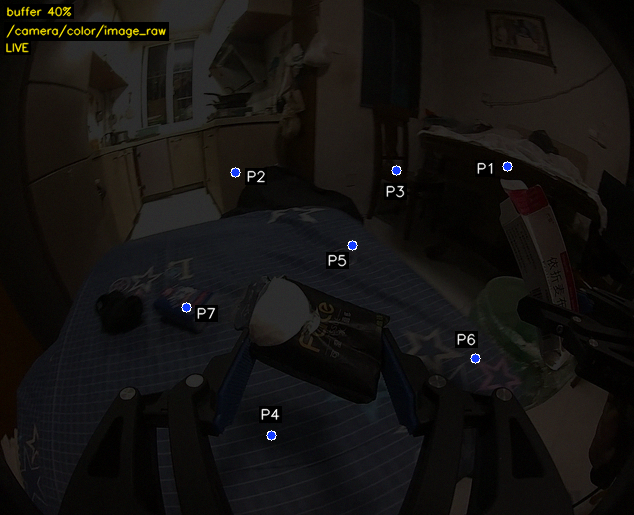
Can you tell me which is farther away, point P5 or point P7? point P5
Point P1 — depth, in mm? 615
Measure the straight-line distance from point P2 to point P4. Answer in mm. 1702
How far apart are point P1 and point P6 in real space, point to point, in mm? 795
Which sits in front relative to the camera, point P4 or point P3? point P4
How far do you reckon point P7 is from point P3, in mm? 1839
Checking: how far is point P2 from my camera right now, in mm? 1549
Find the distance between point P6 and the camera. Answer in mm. 231
